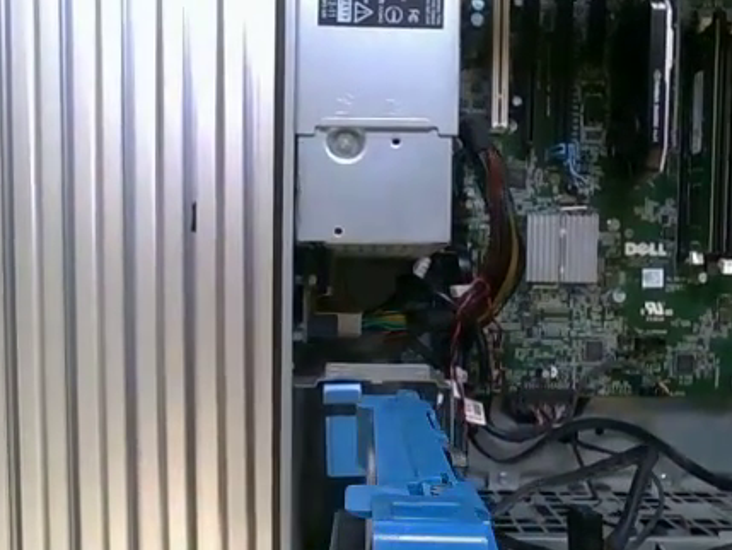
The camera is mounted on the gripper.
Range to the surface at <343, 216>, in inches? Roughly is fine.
Maybe 11 in.

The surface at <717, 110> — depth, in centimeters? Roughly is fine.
Somewhere near 43 cm.

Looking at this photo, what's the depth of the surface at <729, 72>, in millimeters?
Roughly 433 mm.

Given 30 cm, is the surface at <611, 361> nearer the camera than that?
nope

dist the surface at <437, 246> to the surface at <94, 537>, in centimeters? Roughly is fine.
The distance is about 32 cm.

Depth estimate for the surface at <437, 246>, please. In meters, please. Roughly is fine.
About 0.29 m from the camera.

